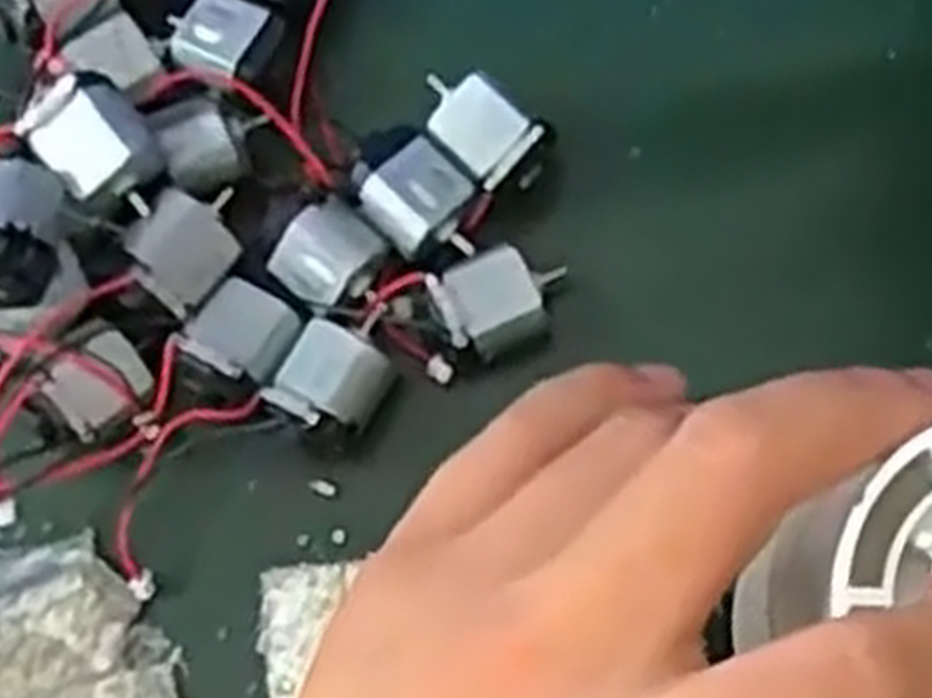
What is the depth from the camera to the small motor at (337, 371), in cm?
28.8
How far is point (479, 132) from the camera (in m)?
0.289
